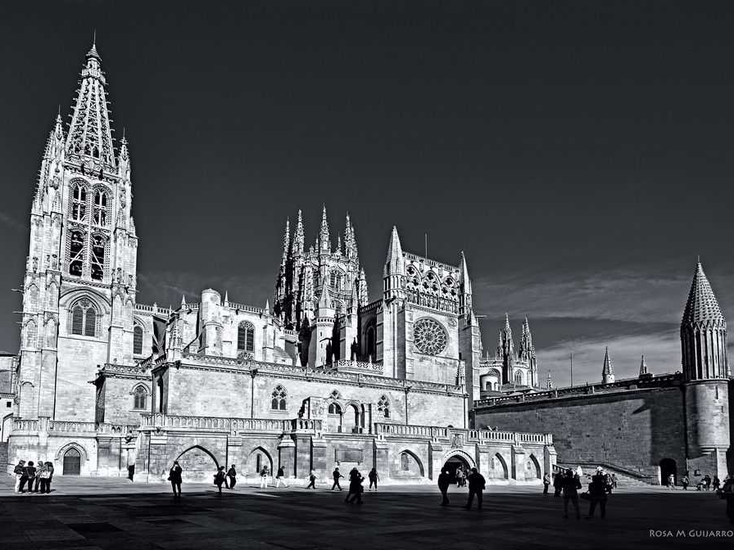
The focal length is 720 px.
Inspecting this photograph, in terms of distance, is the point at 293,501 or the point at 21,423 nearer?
the point at 293,501

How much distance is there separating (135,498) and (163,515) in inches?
241

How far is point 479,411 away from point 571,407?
410 inches

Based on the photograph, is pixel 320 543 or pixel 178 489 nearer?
pixel 320 543

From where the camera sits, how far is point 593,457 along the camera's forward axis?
1912 inches

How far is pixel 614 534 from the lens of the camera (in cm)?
1559

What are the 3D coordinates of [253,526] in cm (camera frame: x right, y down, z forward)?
(-249, 552, 1573)

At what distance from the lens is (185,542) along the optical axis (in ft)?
42.6

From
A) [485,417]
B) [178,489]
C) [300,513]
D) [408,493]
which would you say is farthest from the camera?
[485,417]

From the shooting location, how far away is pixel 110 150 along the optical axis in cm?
7154

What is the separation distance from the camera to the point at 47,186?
65.4 m

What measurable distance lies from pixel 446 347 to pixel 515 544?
51.9 metres

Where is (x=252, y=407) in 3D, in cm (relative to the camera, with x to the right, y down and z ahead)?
(-725, 840, 4554)

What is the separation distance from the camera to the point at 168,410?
139ft

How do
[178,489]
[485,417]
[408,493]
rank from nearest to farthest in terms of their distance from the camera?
[178,489], [408,493], [485,417]

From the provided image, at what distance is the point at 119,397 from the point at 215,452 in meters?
14.6

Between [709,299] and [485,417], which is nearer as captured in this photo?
[709,299]

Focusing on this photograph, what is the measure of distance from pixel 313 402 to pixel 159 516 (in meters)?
26.1

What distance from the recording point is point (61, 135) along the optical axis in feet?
224

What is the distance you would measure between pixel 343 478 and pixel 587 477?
53.5 feet

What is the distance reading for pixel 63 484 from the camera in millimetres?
30980

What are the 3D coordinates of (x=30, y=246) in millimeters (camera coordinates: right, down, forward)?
(-29258, -2452, 62133)

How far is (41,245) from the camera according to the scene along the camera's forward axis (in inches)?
2453
